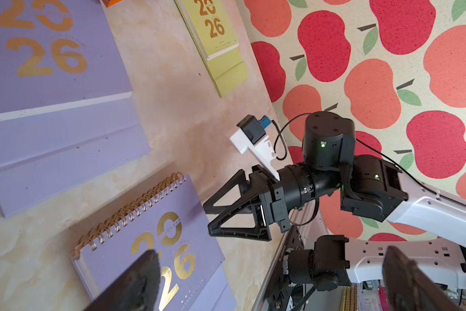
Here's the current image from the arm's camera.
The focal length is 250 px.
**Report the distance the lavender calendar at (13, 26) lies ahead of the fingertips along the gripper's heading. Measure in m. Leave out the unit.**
0.192

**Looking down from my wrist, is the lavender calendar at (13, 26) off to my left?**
yes

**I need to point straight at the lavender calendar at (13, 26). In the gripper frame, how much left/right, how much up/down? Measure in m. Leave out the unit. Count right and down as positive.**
-0.248, -0.054

